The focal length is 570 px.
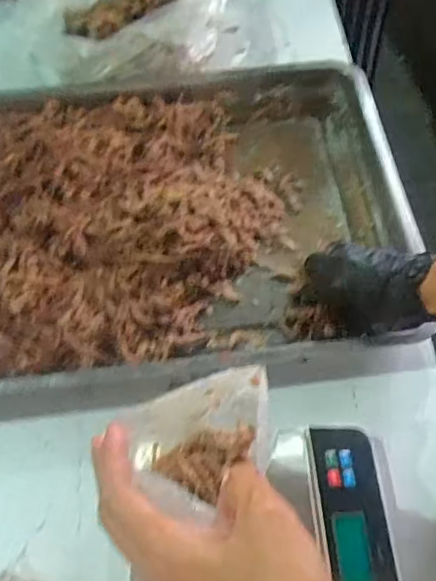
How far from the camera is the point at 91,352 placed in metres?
0.555

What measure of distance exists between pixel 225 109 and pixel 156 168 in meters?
0.149

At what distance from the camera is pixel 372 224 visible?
644 mm

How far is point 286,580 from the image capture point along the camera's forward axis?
0.227m

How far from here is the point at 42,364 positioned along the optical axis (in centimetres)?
55.0

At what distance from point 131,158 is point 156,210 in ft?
0.297

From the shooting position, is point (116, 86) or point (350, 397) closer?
point (350, 397)

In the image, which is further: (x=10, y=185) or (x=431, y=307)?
(x=10, y=185)

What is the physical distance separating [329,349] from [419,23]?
1382mm

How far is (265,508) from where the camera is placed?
24.3 cm

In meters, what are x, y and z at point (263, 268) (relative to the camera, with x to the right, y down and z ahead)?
(0.050, -0.024, 0.619)

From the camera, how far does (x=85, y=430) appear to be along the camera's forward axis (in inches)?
21.61

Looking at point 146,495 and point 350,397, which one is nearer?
point 146,495

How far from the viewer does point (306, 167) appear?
680 mm

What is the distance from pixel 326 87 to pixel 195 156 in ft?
0.628

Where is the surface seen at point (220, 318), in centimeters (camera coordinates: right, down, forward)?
(0.3, 2.9, 59.2)

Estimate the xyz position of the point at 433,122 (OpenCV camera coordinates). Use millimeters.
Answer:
(656, -512, 1692)

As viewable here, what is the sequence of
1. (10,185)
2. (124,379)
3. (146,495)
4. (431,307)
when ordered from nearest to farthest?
(146,495) → (431,307) → (124,379) → (10,185)

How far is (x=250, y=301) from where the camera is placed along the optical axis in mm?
601

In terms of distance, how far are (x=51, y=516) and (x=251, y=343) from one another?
24.4 centimetres

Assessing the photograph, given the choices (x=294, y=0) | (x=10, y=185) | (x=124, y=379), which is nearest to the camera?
(x=124, y=379)

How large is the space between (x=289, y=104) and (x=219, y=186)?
0.164m

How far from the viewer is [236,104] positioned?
72.5cm
